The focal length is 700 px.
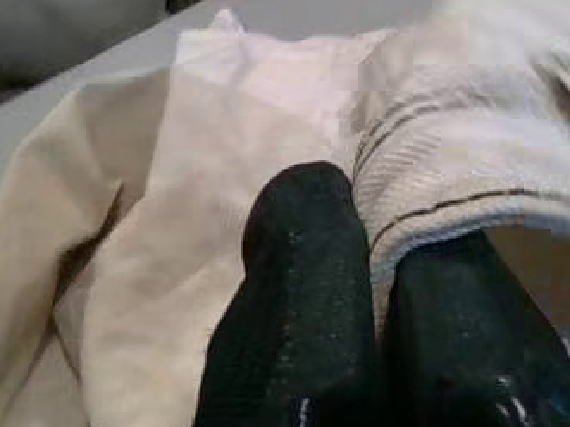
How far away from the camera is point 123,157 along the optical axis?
304 millimetres

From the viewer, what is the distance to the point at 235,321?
68 millimetres

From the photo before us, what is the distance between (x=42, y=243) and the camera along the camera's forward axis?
28.0 cm

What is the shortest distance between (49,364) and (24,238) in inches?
2.12

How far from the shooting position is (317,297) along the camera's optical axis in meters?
0.065

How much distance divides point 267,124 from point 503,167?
0.803 ft

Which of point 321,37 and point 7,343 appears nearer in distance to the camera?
point 7,343

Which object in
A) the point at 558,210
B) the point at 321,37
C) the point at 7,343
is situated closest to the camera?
the point at 558,210

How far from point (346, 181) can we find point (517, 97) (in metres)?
0.026

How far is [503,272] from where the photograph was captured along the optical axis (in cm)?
6.6

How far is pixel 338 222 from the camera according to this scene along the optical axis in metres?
0.071

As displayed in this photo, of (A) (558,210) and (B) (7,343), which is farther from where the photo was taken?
(B) (7,343)

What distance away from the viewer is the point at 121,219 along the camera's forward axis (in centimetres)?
30.1

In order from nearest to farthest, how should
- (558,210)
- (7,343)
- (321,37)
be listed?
(558,210) → (7,343) → (321,37)

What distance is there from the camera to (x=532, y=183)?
71 millimetres

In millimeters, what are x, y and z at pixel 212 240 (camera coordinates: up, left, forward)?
(-10, 29, 280)

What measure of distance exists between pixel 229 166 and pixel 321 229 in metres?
0.236

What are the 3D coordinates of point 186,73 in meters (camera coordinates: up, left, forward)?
(0.063, 0.045, 0.311)

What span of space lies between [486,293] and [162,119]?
25.9 cm

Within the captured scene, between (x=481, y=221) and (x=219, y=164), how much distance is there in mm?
240

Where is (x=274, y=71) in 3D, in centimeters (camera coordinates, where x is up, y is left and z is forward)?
(10.3, 0.8, 49.8)

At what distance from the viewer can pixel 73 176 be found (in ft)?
0.959

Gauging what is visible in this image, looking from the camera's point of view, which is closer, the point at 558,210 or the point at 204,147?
the point at 558,210
